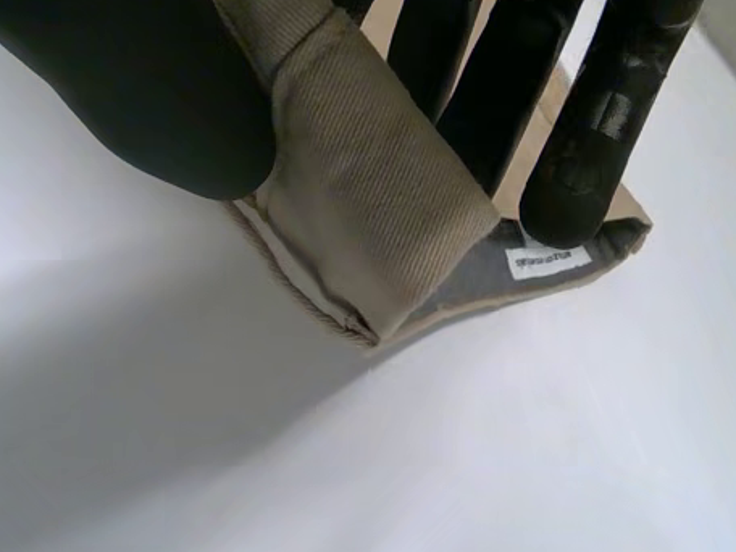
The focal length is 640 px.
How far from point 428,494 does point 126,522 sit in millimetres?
116

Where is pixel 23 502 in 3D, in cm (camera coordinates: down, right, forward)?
(6.6, -10.1, 18.9)

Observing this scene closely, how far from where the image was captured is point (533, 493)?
290mm

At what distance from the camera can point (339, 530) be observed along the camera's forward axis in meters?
0.24

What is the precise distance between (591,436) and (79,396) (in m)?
0.24

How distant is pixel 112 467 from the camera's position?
0.673ft

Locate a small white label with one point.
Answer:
[549, 260]

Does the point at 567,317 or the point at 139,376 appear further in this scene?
the point at 567,317

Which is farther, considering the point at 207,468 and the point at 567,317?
the point at 567,317

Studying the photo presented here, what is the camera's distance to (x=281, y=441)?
0.24 meters

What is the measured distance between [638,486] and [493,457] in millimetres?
97

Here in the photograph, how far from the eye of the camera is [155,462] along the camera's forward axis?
213mm

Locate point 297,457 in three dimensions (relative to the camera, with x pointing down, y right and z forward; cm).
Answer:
(6.6, -2.6, 23.8)

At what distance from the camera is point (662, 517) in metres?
0.33

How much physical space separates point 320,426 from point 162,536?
0.07m

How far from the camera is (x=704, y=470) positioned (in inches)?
14.48

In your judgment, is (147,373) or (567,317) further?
(567,317)

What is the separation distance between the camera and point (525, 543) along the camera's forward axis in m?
0.28
